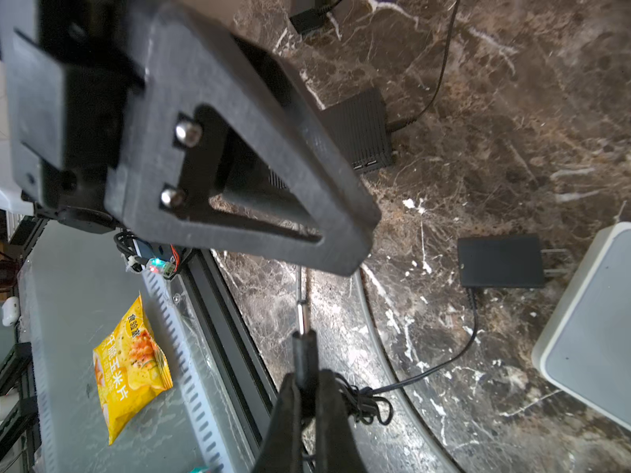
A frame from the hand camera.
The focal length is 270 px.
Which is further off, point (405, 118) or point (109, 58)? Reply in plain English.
Point (405, 118) is the farther one.
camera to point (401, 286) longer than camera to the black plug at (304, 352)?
yes
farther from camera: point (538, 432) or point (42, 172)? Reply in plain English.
Point (538, 432) is the farther one.
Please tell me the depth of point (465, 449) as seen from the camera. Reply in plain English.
Estimated at 20.2 centimeters.
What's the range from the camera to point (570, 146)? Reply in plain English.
The depth is 19.9 centimeters.
